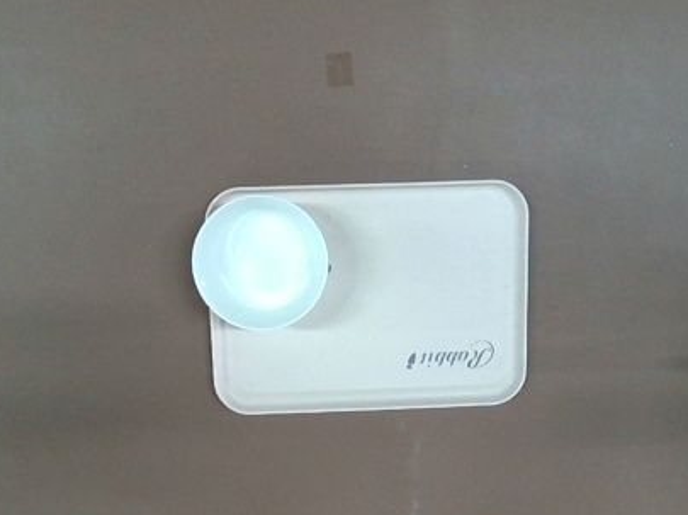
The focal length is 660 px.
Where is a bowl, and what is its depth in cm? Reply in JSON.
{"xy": [259, 247], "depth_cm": 60.9}
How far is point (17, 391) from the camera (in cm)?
64.5
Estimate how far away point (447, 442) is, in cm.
66.2
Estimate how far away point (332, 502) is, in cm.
66.9
